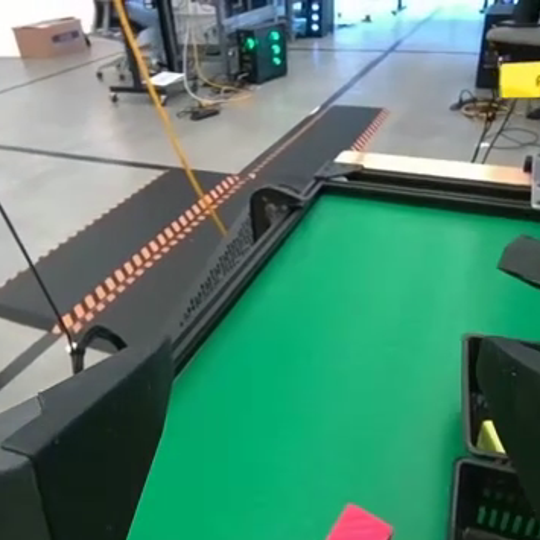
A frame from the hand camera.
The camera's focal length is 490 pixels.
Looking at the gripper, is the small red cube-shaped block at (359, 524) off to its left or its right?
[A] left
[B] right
[B]
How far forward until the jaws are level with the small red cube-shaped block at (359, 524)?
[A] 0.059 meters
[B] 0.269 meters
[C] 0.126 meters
[C]
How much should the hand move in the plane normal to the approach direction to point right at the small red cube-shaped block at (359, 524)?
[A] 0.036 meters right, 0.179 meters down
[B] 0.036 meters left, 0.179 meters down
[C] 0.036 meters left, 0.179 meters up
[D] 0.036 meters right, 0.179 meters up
[A]
